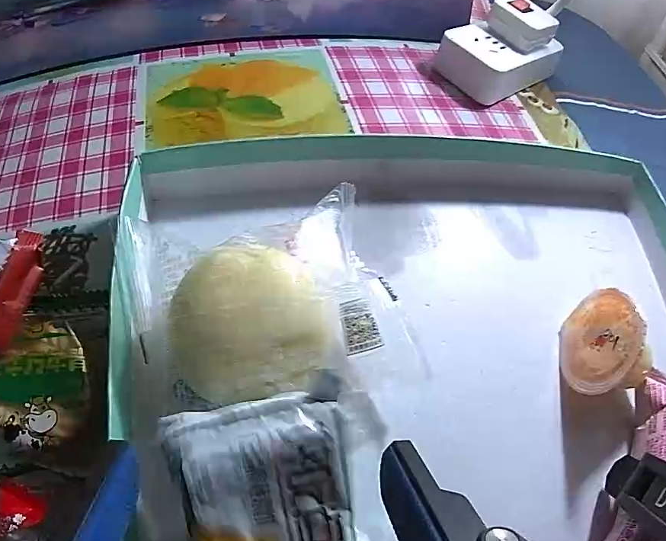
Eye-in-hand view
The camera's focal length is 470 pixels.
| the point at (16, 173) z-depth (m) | 0.211 |
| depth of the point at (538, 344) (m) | 0.200 |
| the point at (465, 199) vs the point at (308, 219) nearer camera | point at (308, 219) |
